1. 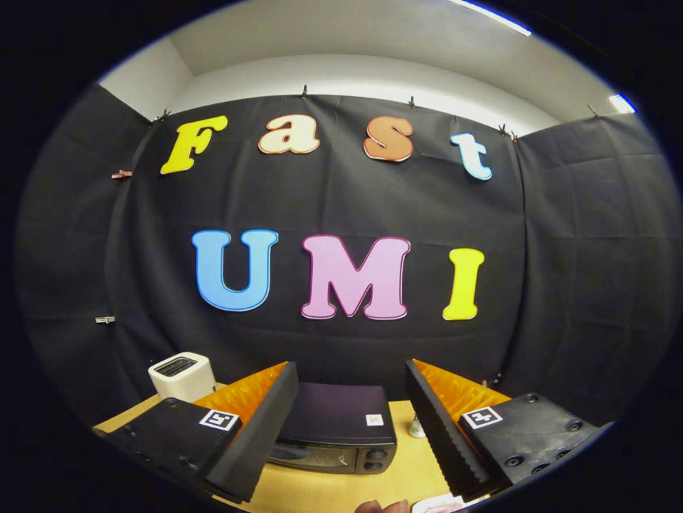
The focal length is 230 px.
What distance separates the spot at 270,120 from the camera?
Roughly 79.8 cm.

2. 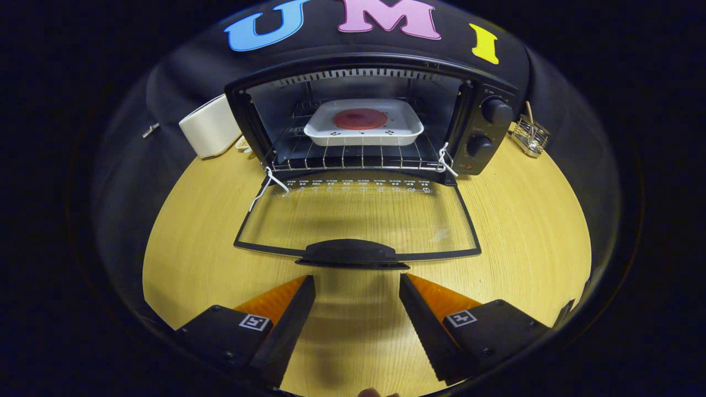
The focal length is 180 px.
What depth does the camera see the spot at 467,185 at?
Roughly 25.2 cm.

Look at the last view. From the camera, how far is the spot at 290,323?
Roughly 7.7 cm.

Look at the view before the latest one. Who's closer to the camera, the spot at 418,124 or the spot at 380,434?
The spot at 380,434.

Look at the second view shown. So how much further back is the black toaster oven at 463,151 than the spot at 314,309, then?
Roughly 3.6 cm.

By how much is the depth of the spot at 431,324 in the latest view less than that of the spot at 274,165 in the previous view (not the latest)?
71.4 cm.

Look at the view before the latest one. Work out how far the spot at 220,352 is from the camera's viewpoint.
Roughly 72.9 cm.

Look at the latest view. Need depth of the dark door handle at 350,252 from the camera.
Roughly 17.6 cm.

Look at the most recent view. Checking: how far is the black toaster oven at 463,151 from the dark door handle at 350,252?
Roughly 19.8 cm.

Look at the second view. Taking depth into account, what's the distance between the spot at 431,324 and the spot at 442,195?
Roughly 20.6 cm.

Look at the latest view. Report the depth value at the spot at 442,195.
Roughly 23.9 cm.

